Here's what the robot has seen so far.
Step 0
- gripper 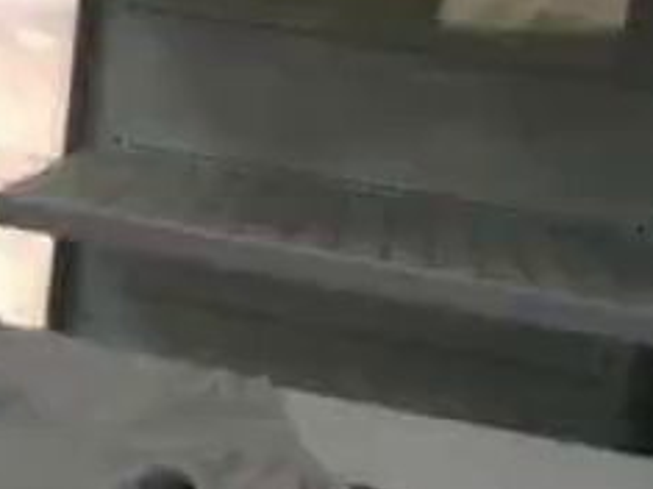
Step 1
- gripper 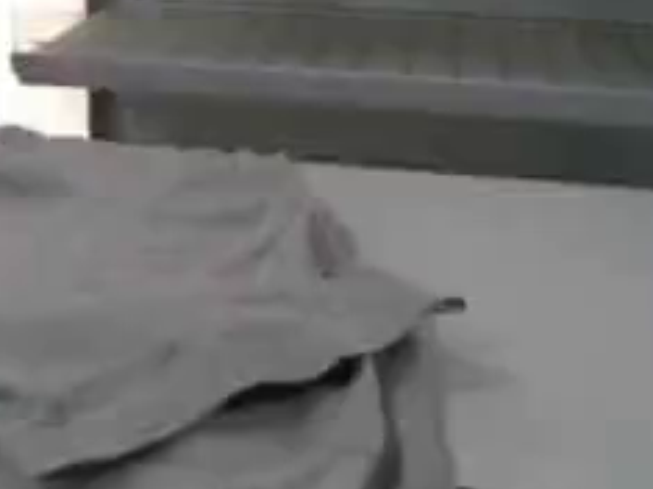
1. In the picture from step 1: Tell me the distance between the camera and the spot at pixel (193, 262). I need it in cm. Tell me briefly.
Approximately 42 cm.
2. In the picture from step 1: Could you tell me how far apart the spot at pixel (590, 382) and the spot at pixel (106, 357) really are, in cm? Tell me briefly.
Around 18 cm, point to point.
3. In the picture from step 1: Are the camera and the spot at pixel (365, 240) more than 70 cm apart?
No.
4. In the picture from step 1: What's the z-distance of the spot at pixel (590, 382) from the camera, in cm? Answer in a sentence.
I'd estimate 34 cm.
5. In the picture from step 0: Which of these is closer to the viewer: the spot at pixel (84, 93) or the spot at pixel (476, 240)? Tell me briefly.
The spot at pixel (476, 240), I think.
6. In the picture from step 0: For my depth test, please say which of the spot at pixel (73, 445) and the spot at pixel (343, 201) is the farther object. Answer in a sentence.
The spot at pixel (343, 201) lies farther out.
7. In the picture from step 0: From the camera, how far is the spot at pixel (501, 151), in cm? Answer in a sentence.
That's 137 cm.
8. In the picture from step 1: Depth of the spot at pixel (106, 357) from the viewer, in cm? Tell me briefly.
Roughly 33 cm.
